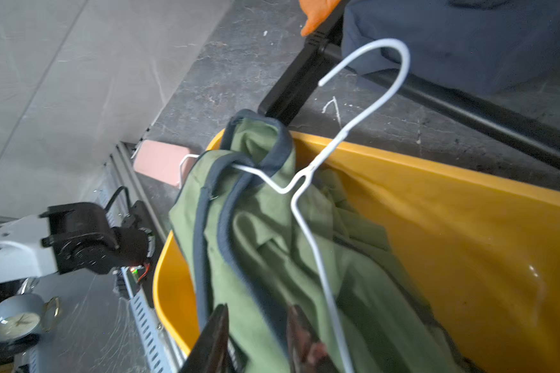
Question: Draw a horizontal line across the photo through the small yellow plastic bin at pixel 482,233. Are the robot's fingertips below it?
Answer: Yes

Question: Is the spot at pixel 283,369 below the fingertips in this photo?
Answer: Yes

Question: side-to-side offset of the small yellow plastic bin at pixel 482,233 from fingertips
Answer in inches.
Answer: Right 7.2 in

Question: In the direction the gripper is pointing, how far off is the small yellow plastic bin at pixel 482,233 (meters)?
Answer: Approx. 0.084 m

